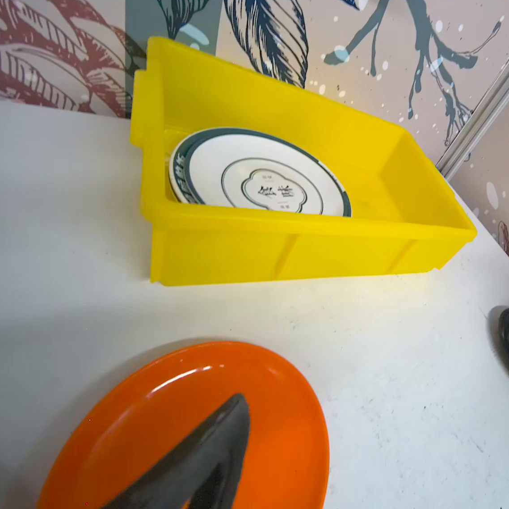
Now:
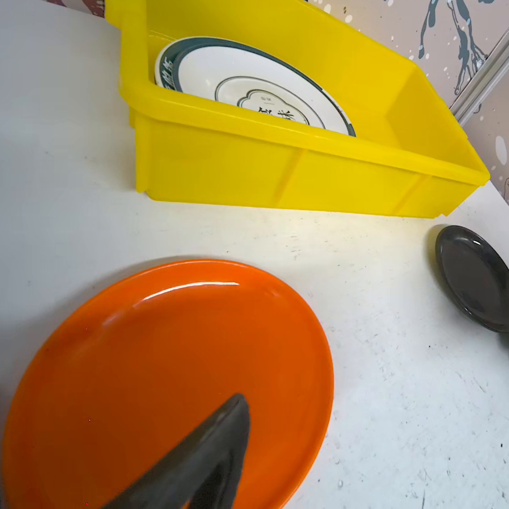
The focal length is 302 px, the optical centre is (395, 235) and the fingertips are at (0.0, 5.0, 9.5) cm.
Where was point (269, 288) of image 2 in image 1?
[268, 365]
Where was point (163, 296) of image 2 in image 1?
[172, 383]
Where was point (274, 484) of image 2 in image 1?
out of view
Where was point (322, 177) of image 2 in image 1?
[319, 250]
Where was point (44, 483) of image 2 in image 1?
out of view
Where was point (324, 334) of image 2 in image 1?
[320, 406]
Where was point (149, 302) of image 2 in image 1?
[160, 391]
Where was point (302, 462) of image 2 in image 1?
out of view
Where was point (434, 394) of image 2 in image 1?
[430, 459]
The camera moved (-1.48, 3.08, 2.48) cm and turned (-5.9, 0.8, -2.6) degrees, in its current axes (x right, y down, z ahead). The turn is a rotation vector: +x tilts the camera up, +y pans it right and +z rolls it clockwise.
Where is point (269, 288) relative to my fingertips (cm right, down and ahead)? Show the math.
Match in image 1: (268, 365)
Lens distortion: small, but non-square pixels can throw off triangulation
Depth ≈ 22.7 cm
Right of the camera ≈ -9.5 cm
Down from the camera ≈ 3.7 cm
From the fingertips = (right, down, depth) - fingertips = (-9.5, 3.7, 22.7) - (0.0, 5.0, 9.5) = (-9.5, -1.3, 13.2) cm
If I closed now, would that point be between the fingertips? no
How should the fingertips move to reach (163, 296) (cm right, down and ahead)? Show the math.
Match in image 1: (172, 383)
Lens distortion: small, but non-square pixels can throw off triangulation
Depth ≈ 18.9 cm
Right of the camera ≈ -14.5 cm
Down from the camera ≈ 3.6 cm
From the fingertips = (right, down, depth) - fingertips = (-14.5, 3.6, 18.9) - (0.0, 5.0, 9.5) = (-14.5, -1.4, 9.4) cm
If I closed now, would that point be between the fingertips? no
